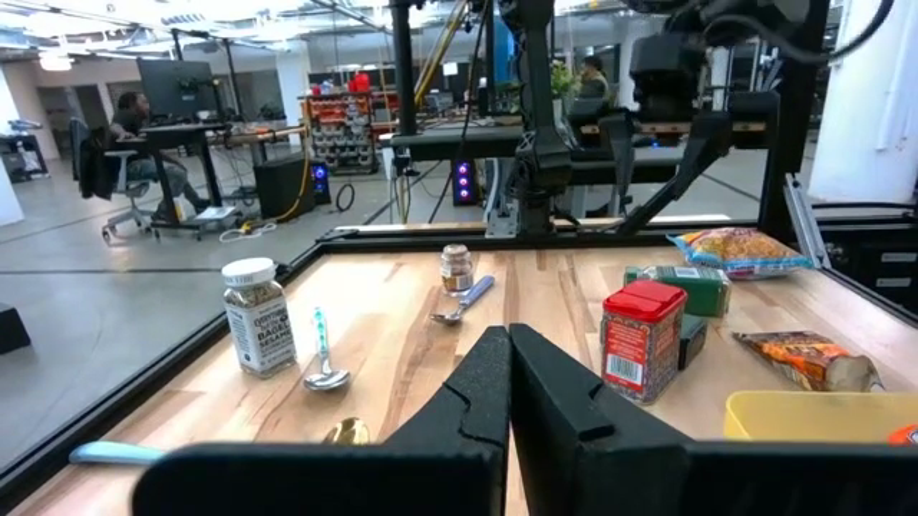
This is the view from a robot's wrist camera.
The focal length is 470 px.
In this photo, the way the light-blue handle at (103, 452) must go, left or right, to reach the small spice jar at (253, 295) is right.
The light-blue handle is the target; the vertical direction the small spice jar needs to travel in the image is down.
